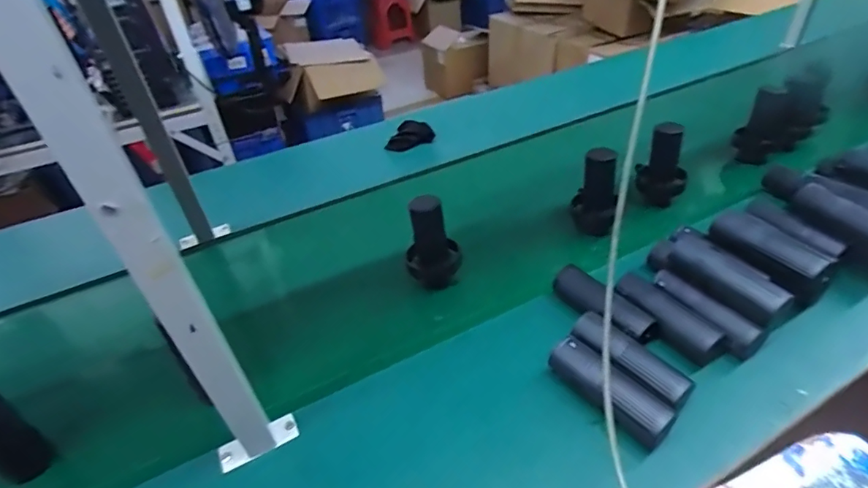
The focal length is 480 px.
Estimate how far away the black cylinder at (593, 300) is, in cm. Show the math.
Opposite edges: (556, 274), (653, 338)
True size ≈ 17.8 cm
Size in the image = √((653 − 556)² + (338 − 274)²) = 116 px
Depth = focal length × true size ÷ size in the image = 480 × 17.8 ÷ 116 = 73.7 cm
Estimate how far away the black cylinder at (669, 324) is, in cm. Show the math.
Opposite edges: (617, 284), (720, 356)
True size ≈ 18.3 cm
Size in the image = √((720 − 617)² + (356 − 284)²) = 126 px
Depth = focal length × true size ÷ size in the image = 480 × 18.3 ÷ 126 = 69.7 cm
